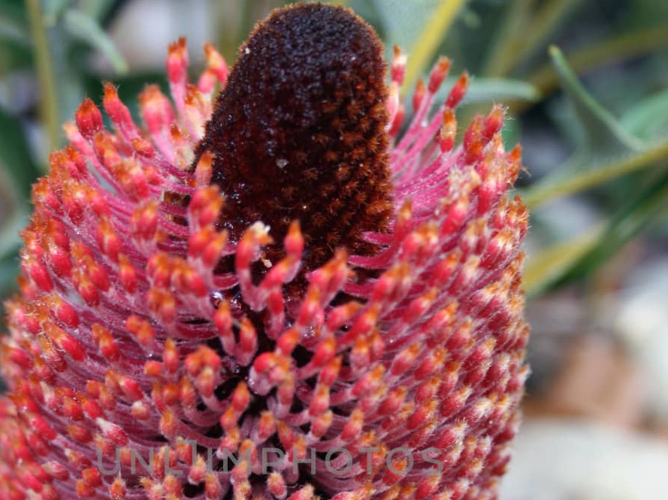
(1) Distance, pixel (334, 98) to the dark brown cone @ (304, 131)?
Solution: 0.2 in
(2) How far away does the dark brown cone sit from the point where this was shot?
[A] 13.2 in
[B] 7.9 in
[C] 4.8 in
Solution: B
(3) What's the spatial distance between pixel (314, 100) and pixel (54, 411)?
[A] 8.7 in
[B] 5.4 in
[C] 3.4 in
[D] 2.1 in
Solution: D
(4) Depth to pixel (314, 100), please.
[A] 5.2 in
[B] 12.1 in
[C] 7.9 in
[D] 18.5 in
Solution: C
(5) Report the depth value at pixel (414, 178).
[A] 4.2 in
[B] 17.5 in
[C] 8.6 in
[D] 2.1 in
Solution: C
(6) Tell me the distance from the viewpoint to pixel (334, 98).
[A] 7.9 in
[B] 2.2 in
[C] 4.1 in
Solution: A
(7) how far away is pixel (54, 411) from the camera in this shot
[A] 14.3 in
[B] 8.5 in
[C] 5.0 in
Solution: B
